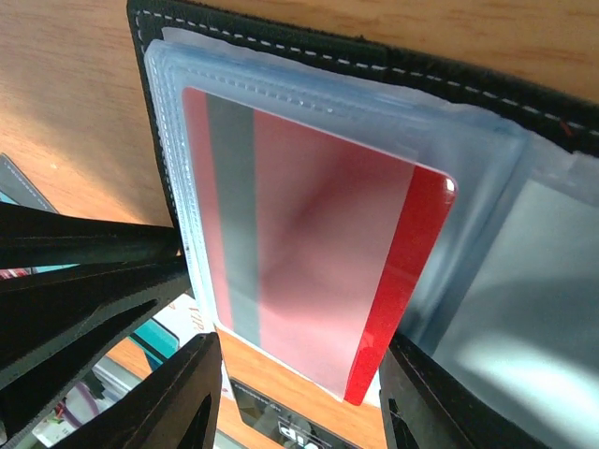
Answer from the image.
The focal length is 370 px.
Question: How far is the spot at (212, 177) from me, looking through this camera? (Unit: inches) Reply in plain English.
Answer: Maybe 3.3 inches.

Question: Estimate how far from the lens the spot at (198, 252) is. (Unit: inches) Reply in plain English.
Answer: It's about 4.1 inches away.

Question: Does the spot at (264, 431) lie farther from the camera than the spot at (205, 346)? Answer yes or no.
Answer: yes

Question: Which one is less deep in the scene, the spot at (88, 58) or the spot at (208, 16)? Reply in plain English.
Answer: The spot at (208, 16) sits closer.

Question: The spot at (380, 73) is how far from the camera? (Unit: inches) Reply in plain English.
Answer: It's about 2.4 inches away.

Question: How far is the spot at (198, 252) from the spot at (208, 16)? (Unit: inches) Reply in plain English.
Answer: I get 2.4 inches.

Question: Distance between the spot at (88, 58) and the spot at (380, 73) please
(Unit: inches) Reply in plain English.
Answer: Roughly 3.2 inches in a straight line.

